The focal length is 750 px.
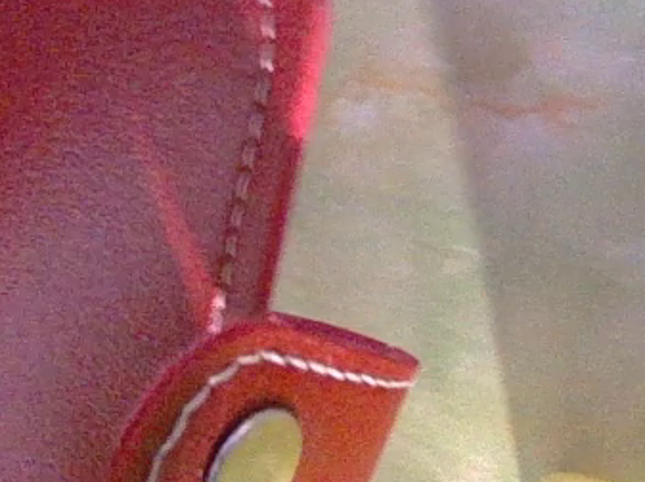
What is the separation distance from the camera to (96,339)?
77mm

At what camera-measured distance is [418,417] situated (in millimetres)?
99

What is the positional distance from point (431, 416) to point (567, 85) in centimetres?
4.6

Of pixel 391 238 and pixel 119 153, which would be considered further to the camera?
pixel 391 238

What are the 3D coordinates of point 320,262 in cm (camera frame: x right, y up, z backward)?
(0.0, -0.3, -10.2)

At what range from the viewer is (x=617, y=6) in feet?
0.253

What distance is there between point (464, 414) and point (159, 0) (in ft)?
0.202

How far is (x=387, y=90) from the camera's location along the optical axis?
92 millimetres

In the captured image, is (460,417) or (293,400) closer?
(293,400)

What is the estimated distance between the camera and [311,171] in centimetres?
10.0

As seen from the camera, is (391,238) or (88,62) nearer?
(88,62)

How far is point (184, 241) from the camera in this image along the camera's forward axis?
7.1 cm

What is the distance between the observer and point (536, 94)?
8.3 cm

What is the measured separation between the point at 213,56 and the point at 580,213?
45 millimetres

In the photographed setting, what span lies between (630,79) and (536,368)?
0.118ft

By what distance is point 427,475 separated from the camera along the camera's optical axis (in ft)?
0.329

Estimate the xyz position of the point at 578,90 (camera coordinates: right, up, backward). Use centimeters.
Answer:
(2.9, 1.7, -8.1)

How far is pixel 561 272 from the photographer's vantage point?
0.086 m

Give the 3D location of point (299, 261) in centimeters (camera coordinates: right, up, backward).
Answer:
(-0.3, -0.3, -10.4)

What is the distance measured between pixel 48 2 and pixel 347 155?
0.127 ft
